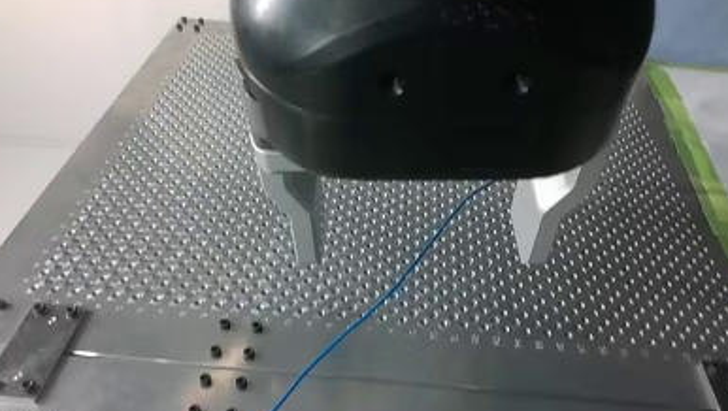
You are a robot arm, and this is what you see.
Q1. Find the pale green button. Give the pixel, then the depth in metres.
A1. I'd need a view that shows the pale green button, and this one doesn't.

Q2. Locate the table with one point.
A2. column 121, row 202

